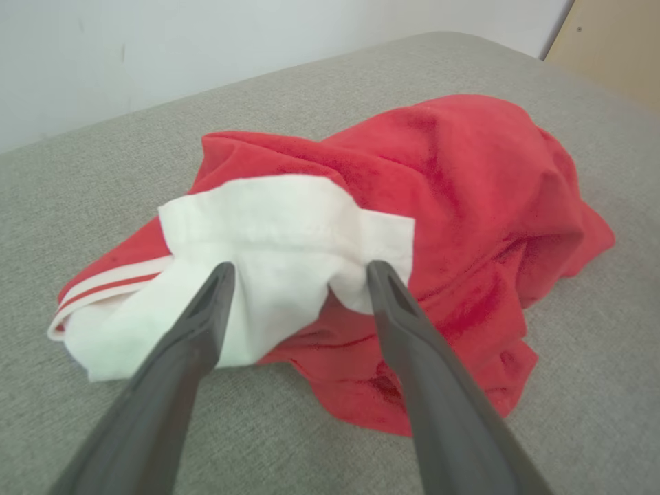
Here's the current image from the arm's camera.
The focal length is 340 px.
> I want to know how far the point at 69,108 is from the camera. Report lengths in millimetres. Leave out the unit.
370
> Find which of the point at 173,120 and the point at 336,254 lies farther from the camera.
point at 173,120
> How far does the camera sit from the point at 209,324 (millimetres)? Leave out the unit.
81
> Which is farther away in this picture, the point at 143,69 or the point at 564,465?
point at 143,69
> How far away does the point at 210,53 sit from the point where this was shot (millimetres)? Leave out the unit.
449
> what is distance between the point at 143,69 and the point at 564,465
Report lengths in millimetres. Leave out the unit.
534
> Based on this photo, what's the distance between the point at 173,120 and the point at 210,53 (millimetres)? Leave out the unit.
250
